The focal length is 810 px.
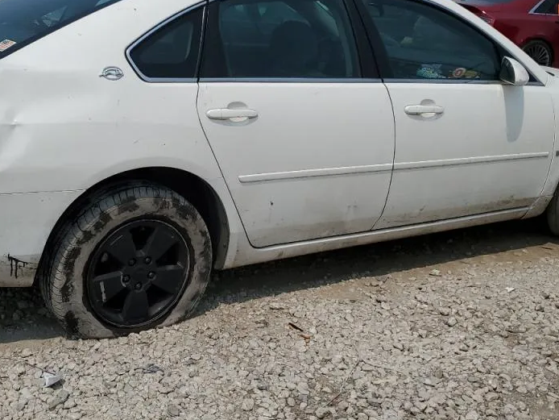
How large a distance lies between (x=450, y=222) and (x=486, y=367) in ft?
3.42

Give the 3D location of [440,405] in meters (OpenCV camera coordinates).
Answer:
(0.59, 0.72, 3.14)

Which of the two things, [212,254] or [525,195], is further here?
[525,195]

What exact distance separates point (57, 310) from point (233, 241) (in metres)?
0.81

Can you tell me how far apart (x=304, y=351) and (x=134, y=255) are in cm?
81

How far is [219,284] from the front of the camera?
4.02 meters

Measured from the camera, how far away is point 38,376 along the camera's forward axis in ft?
10.0

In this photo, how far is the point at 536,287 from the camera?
14.1 ft

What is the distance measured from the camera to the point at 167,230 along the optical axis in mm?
3303

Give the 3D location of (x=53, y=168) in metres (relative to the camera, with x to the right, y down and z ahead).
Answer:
(-0.83, -0.15, 2.95)

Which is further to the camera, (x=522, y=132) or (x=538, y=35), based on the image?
(x=538, y=35)

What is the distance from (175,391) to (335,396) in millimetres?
600

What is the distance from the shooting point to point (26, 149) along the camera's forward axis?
2.89 meters

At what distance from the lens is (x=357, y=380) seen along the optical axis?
10.7ft

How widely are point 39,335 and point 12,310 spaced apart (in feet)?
0.89

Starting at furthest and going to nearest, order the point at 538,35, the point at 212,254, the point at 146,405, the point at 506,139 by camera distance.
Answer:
the point at 538,35
the point at 506,139
the point at 212,254
the point at 146,405

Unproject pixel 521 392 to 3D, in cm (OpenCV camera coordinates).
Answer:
(93, 70, 329)

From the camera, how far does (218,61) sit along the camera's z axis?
134 inches

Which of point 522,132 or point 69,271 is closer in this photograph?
point 69,271

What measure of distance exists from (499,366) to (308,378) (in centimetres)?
82

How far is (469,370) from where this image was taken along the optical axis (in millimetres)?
3408

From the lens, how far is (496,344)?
3.65 m

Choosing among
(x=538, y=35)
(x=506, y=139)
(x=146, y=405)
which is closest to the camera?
(x=146, y=405)
